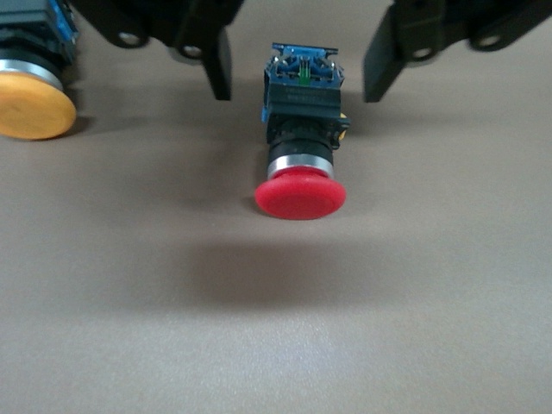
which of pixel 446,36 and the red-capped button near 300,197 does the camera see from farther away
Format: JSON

{"answer": "red-capped button near 300,197"}

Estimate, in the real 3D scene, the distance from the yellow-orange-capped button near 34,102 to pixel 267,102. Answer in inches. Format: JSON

{"answer_in": 4.0}

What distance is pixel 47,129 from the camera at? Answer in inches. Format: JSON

{"answer_in": 6.1}

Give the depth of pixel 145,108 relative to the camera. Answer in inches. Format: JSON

{"answer_in": 6.7}

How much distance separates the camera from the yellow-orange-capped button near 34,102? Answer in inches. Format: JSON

{"answer_in": 5.5}

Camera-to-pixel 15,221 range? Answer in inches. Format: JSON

{"answer_in": 5.8}

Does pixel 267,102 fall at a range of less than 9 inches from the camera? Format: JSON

{"answer": true}

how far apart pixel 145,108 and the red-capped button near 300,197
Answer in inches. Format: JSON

{"answer_in": 3.7}

